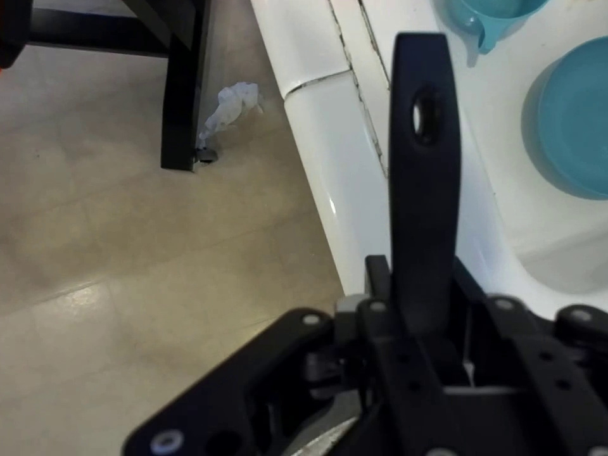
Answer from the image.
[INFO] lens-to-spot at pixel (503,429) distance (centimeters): 8
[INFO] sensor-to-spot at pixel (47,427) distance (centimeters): 130
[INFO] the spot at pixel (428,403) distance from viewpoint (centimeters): 8
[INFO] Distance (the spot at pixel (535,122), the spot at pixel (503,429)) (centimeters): 40
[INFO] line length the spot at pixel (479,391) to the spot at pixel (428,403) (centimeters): 2
